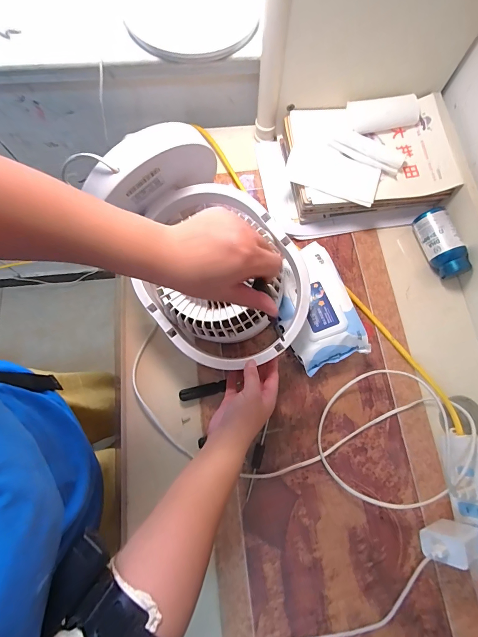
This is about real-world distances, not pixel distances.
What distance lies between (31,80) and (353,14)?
51.7 centimetres

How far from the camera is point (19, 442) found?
28.1 cm

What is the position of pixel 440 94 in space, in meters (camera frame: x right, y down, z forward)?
(0.367, -0.410, 0.573)

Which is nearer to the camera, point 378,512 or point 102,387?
point 378,512

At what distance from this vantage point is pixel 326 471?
0.490 meters

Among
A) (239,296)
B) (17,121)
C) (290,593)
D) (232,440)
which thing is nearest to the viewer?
(239,296)

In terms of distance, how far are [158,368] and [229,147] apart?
46.7cm

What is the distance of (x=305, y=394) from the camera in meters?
0.511

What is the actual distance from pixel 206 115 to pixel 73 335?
102.8 cm

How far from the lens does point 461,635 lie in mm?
444

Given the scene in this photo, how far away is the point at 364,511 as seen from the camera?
0.476m

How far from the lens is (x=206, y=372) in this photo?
523 mm

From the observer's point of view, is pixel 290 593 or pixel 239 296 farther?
pixel 290 593

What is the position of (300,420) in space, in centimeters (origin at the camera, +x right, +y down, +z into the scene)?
(9.6, 15.6, 51.2)

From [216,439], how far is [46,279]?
1.219m

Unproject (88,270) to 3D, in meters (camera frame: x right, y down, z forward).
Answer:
(-0.576, -0.188, 1.271)

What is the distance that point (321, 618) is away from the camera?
45.0 centimetres

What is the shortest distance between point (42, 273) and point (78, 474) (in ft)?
3.528

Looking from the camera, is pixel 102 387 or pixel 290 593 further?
pixel 102 387

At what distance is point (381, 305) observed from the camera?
0.551 meters

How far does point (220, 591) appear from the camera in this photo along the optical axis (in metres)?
0.452

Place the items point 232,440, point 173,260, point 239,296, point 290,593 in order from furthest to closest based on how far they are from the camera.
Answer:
point 290,593
point 232,440
point 239,296
point 173,260

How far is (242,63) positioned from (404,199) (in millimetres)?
353
